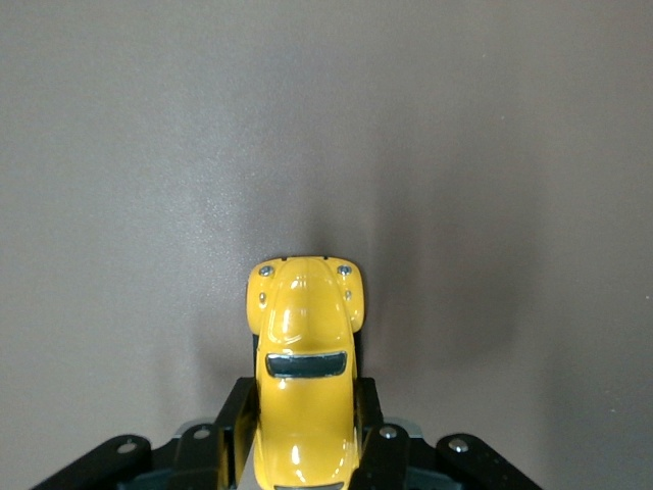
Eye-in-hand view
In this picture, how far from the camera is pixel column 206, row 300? 17.3 centimetres.
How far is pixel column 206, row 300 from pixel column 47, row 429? 9.1 centimetres.
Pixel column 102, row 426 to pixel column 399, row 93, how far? 19.7 centimetres.
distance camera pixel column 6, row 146 16.5 centimetres.
